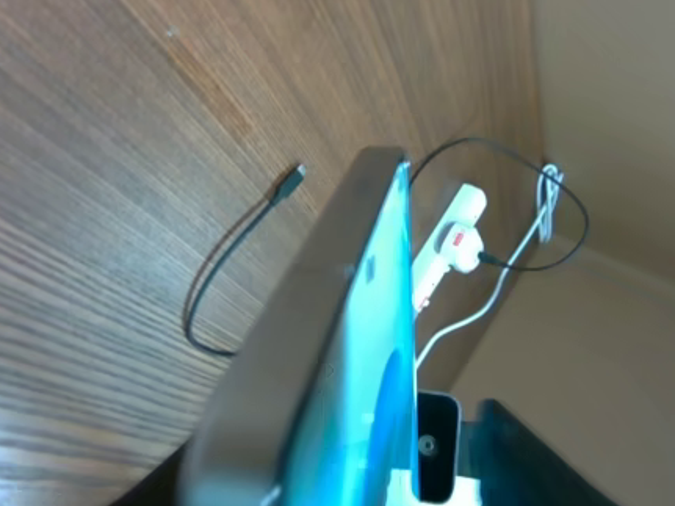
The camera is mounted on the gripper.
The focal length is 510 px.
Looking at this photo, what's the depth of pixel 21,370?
~12.3 inches
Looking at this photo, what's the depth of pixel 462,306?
~32.6 inches
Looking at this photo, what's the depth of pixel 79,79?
~10.5 inches
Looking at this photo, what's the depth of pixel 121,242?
~12.8 inches
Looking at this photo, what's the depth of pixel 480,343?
~38.7 inches
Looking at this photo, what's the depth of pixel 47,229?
~11.4 inches
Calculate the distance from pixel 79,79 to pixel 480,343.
~34.1 inches
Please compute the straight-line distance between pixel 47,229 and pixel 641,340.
~36.4 inches
